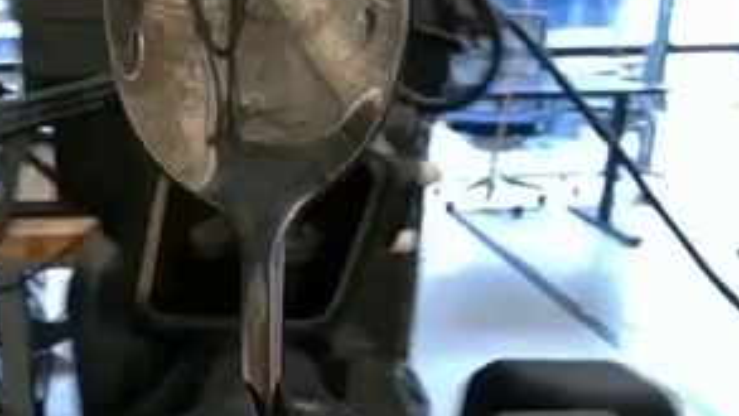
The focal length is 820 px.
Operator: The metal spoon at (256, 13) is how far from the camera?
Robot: 0.3 feet.
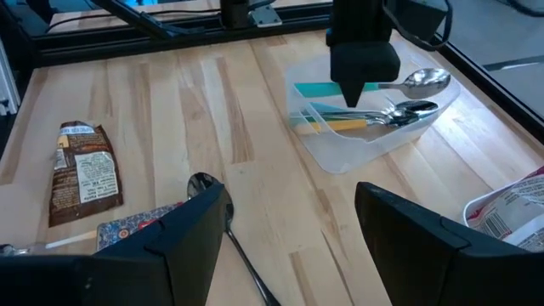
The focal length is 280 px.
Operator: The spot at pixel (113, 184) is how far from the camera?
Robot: 1.1 feet.
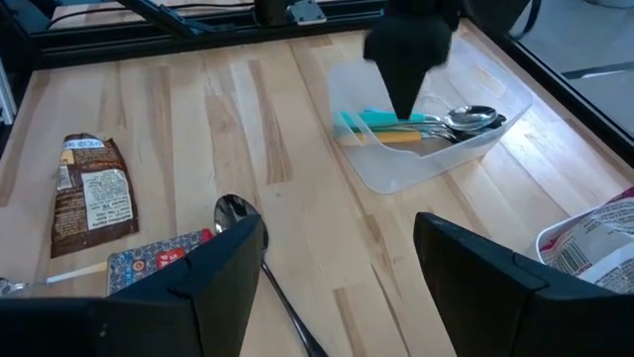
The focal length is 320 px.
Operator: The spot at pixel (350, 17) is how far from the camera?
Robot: 1.8 feet.
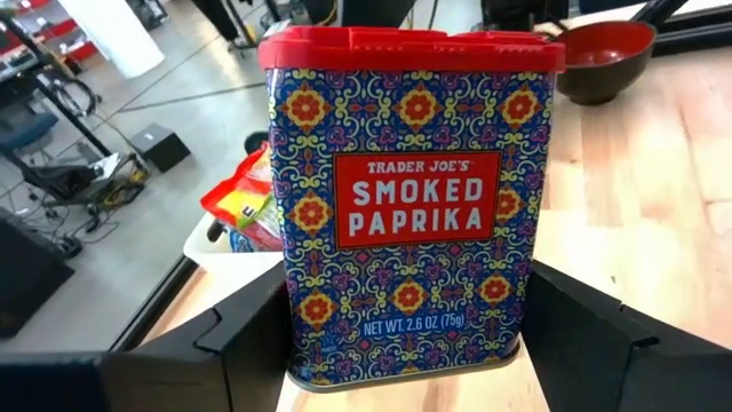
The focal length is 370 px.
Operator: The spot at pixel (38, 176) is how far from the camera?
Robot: 9.3 feet.
